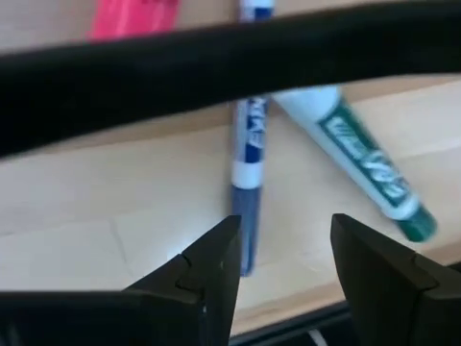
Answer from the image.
In a mirrored, selfie-style preview of this shot, which way from the blue marker near (243,158) is the green-capped marker near (315,106): left or right? Format: JSON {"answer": "left"}
If you cut the picture in two and binned the half with the green-capped marker near (315,106), which half, right or left, did you bin? Format: JSON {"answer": "right"}
